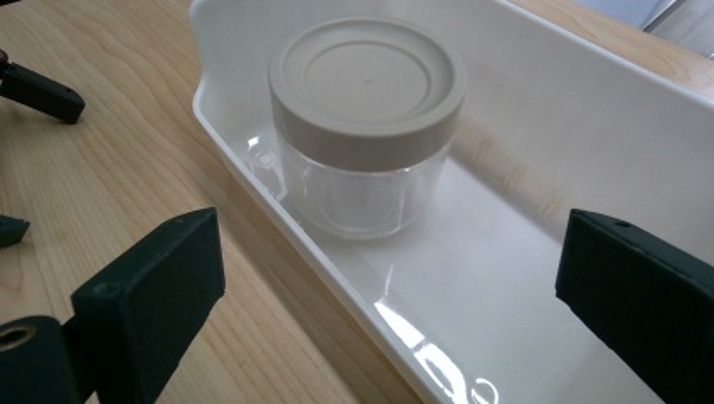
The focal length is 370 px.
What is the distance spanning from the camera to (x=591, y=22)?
0.356 meters

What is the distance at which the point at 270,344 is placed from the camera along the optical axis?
171 mm

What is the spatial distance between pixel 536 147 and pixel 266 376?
0.178 metres

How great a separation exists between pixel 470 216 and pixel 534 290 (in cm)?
5.1

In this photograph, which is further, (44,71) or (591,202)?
(44,71)

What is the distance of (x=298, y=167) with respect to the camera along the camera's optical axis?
156mm

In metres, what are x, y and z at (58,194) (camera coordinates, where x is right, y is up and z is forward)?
(-0.177, 0.004, 0.215)

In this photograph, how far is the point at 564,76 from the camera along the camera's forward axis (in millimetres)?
172

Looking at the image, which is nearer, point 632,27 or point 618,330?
point 618,330

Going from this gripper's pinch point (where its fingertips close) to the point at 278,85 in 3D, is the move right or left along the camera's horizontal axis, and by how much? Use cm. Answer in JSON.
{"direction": "left", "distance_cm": 3.9}

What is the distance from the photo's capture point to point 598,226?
7.9 centimetres

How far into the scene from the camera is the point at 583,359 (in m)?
0.168

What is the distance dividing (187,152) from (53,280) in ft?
0.327

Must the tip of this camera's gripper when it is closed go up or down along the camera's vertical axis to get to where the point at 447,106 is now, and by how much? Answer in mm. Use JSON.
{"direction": "up", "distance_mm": 41}

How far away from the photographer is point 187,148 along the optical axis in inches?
9.42

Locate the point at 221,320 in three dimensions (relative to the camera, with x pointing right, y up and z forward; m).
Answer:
(-0.065, -0.057, 0.176)

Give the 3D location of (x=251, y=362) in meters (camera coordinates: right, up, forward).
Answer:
(-0.048, -0.073, 0.166)

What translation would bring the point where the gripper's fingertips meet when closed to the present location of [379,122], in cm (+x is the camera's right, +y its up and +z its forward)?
(0.0, 3.6, 2.4)

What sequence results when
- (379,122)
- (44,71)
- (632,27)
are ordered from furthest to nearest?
(632,27) > (44,71) > (379,122)

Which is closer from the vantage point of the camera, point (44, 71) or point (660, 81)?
point (660, 81)

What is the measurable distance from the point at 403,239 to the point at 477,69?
0.343 feet

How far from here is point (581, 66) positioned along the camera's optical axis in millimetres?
165

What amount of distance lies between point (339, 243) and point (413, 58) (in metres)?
0.100

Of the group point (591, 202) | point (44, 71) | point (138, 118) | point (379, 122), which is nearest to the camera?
point (379, 122)

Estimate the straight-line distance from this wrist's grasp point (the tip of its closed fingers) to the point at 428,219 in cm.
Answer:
10.2

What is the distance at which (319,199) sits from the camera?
16.8 cm

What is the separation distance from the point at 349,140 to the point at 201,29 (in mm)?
109
